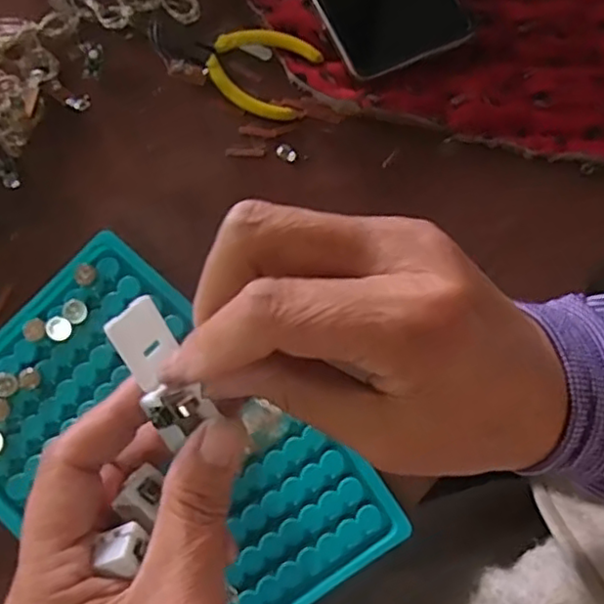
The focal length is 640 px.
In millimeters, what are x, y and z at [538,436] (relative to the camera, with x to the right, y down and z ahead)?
(74, 42, 201)

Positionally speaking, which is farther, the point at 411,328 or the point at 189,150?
the point at 189,150

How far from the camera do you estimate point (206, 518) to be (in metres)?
0.204

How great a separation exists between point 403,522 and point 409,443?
133 millimetres

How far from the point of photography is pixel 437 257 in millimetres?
177

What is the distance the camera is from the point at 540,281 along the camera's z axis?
0.376 metres

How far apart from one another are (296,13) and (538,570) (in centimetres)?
32.8

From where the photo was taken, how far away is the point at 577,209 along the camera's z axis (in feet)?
1.202

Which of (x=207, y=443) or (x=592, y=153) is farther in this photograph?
(x=592, y=153)

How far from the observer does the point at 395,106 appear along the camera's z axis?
0.372m

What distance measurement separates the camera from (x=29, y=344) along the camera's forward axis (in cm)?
32.3

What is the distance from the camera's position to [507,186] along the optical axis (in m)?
0.369

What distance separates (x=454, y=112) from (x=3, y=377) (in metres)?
0.280

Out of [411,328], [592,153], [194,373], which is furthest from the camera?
[592,153]

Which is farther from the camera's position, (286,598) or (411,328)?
(286,598)

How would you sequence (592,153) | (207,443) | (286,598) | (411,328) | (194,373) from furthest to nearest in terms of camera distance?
(592,153)
(286,598)
(207,443)
(194,373)
(411,328)

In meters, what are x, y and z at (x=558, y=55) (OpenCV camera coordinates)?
(0.151, -0.145, 0.377)

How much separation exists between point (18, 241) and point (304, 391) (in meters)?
0.235

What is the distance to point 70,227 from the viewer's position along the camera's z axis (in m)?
0.365

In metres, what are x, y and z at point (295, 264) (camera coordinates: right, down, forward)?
(-0.002, -0.011, 0.184)

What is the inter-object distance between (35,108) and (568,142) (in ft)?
1.007

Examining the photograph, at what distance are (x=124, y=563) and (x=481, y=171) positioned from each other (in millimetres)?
280

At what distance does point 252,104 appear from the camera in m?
0.378
